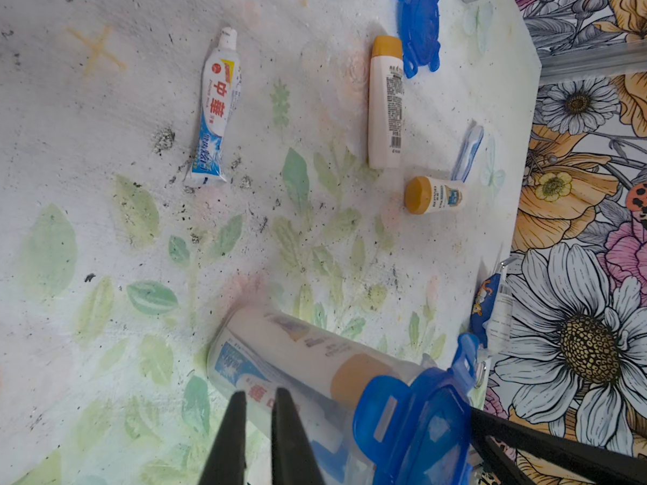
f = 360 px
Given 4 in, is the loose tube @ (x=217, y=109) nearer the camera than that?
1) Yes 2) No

2) No

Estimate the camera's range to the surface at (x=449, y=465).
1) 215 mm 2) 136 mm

1) 215 mm

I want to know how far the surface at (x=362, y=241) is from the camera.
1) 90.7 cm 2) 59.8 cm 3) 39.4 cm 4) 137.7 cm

3) 39.4 cm

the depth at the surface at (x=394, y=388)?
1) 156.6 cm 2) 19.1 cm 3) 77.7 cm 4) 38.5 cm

2) 19.1 cm

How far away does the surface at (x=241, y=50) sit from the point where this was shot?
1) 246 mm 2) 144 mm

1) 246 mm

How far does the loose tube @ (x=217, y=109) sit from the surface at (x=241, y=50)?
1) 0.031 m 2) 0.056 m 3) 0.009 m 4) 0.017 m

2) 0.056 m

